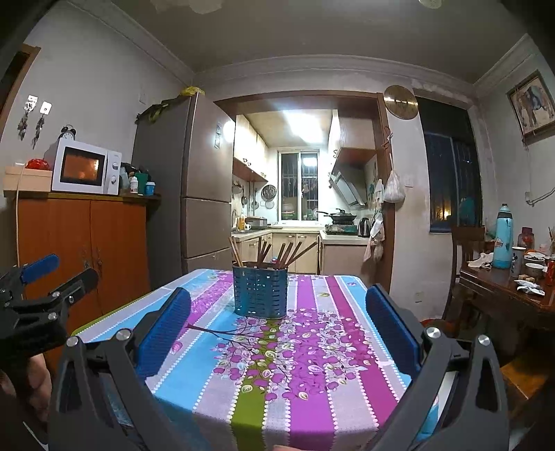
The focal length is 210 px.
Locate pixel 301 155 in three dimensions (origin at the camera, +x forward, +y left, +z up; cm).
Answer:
(390.6, -44.5, 142.1)

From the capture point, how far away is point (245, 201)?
3.726 meters

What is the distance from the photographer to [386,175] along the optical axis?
1556 mm

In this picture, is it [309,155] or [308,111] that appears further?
[309,155]

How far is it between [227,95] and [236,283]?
6.217 feet

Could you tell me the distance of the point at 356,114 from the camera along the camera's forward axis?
179.5 centimetres

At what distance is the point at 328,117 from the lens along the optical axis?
8.232 ft

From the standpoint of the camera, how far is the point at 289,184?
3979 millimetres

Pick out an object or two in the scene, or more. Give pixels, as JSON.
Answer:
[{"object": "blue bottle", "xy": [503, 239]}, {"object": "dark wooden table", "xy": [506, 288]}]

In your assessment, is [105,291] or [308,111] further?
[308,111]

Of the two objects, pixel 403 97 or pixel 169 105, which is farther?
pixel 403 97

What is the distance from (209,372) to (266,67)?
223.1 cm

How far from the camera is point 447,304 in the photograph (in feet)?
4.644

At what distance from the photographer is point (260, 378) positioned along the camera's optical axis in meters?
0.299

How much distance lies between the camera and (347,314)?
0.546 metres

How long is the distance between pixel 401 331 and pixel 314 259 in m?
3.392

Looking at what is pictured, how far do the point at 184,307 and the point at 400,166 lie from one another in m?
1.841

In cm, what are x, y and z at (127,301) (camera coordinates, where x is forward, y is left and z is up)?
(90.9, 83.5, -39.6)
